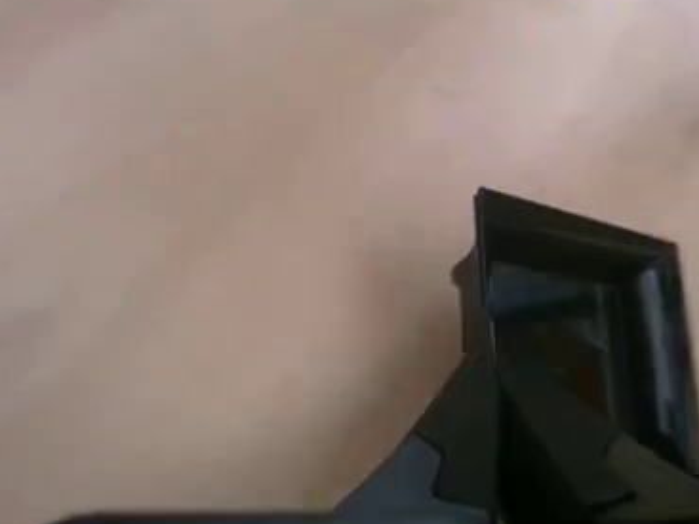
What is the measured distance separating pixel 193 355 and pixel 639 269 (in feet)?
0.33

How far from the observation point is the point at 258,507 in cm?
11.6

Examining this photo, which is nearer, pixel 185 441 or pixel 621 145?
pixel 185 441

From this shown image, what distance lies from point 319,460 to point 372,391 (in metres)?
0.02

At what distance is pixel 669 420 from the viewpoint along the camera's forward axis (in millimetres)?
123

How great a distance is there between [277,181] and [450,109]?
0.180 ft

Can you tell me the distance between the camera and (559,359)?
12.8cm

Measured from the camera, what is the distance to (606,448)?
0.07 meters

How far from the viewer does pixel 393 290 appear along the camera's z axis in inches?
5.57

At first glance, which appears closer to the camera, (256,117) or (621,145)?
(256,117)

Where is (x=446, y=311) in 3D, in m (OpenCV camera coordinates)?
(0.023, 0.012, 0.145)

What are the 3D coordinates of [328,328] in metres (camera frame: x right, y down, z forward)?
(-0.004, 0.014, 0.133)

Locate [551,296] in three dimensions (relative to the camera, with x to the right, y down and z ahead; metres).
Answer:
(0.045, 0.008, 0.133)

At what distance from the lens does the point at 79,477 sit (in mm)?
107

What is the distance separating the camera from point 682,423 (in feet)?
0.40

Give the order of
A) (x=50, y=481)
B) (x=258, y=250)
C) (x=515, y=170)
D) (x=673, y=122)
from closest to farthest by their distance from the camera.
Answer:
(x=50, y=481) → (x=258, y=250) → (x=515, y=170) → (x=673, y=122)

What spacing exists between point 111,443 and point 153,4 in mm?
91

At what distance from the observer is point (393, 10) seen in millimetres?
167

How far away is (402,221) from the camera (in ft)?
0.49

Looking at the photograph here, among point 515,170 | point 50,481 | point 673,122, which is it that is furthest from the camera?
point 673,122

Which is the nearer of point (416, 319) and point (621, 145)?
point (416, 319)

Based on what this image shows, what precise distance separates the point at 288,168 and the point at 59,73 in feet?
0.15

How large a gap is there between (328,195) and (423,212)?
0.97 inches
